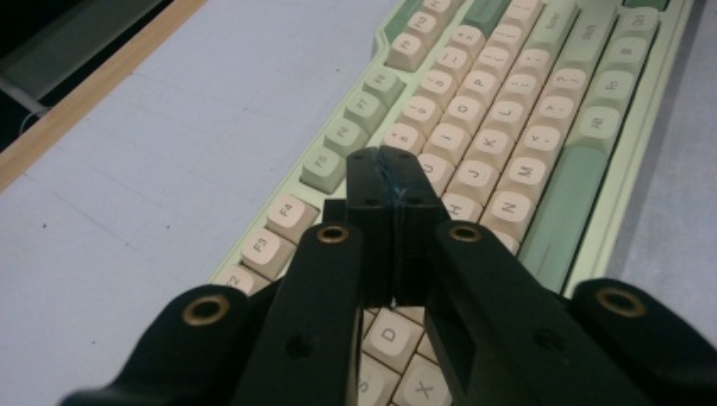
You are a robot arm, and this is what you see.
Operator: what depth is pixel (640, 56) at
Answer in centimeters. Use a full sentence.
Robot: From the lens, pixel (640, 56) is about 17.1 cm away.
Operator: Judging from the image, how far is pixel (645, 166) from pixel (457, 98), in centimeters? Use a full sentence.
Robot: Measured point to point, pixel (645, 166) and pixel (457, 98) are 9.3 cm apart.
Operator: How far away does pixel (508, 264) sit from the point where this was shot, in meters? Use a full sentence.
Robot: Pixel (508, 264) lies at roughly 0.069 m from the camera.
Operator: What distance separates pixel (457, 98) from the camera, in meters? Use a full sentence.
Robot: The distance between the lens and pixel (457, 98) is 0.180 m.
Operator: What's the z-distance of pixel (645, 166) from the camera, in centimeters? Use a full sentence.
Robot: Measured from the camera, pixel (645, 166) is 17.2 cm away.
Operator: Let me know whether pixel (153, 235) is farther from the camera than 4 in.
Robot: yes
